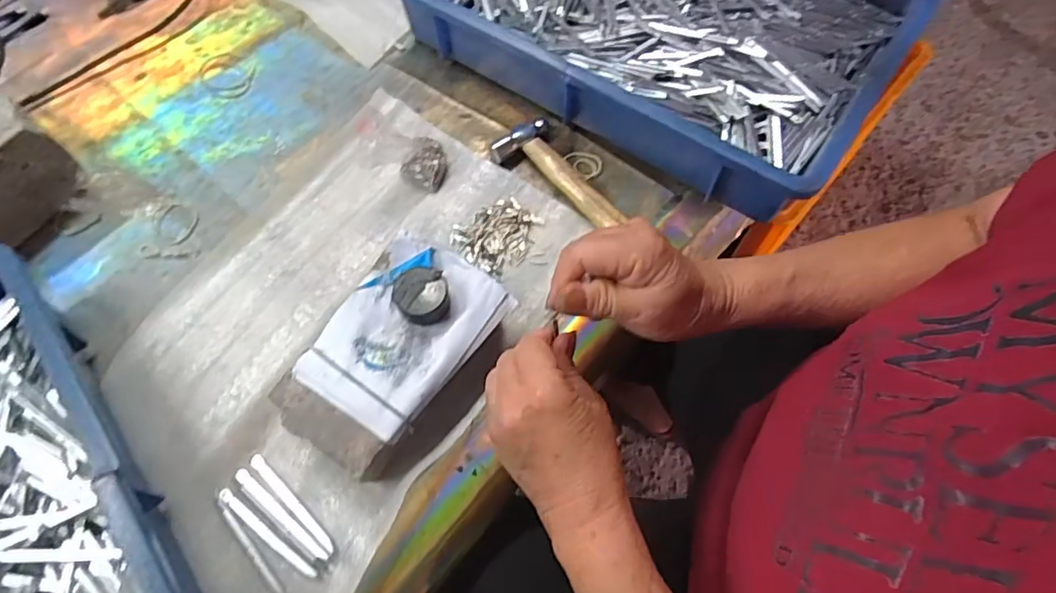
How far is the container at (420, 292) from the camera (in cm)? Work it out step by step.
Edges: (421, 264), (421, 327)
Actual size ≈ 4.5 cm
Size in the image = 327 − 264 = 63 px
Focal length ≈ 570 px
Depth = focal length × actual size / size in the image = 570 × 4.5 / 63 = 40.7 cm
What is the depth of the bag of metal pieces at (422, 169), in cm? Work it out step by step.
Edges: (424, 136), (424, 193)
Actual size ≈ 5.1 cm
Size in the image = 193 − 136 = 57 px
Depth = focal length × actual size / size in the image = 570 × 5.1 / 57 = 51.0 cm
